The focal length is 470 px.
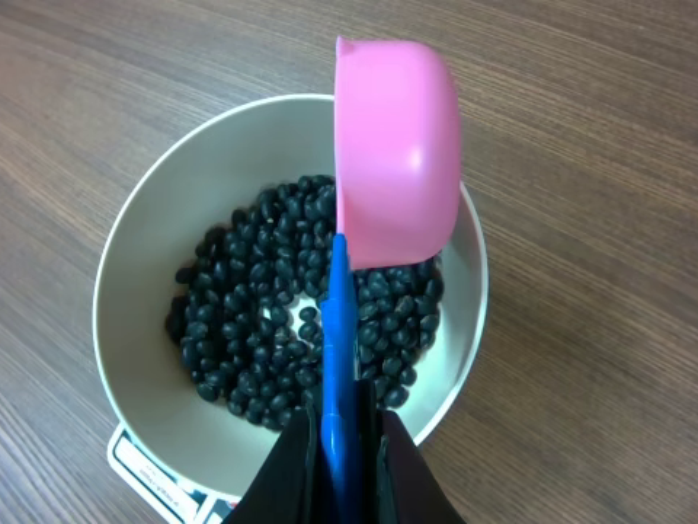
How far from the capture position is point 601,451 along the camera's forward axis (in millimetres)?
232

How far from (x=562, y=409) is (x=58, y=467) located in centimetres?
31.3

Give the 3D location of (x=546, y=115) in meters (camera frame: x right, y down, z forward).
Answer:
(0.120, -0.089, 0.284)

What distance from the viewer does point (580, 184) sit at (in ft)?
0.882

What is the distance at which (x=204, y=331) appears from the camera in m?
0.232

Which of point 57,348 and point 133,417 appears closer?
point 133,417

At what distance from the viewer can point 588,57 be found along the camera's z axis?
11.31 inches

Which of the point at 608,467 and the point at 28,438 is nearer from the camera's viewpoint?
the point at 608,467

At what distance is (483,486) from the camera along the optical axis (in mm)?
242

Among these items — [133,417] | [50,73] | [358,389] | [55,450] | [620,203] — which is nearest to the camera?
[358,389]

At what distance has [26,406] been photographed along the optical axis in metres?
0.324

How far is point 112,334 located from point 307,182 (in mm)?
118

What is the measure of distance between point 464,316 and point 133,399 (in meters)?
0.143

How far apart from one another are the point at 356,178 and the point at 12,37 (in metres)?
0.474

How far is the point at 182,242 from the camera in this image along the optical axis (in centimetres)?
24.7

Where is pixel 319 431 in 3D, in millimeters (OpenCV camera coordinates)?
(-5, 31, 87)

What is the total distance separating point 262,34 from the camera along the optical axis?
1.171 ft

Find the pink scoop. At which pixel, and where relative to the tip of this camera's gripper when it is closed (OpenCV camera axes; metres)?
(394, 153), offset (0.013, -0.064, 0.034)
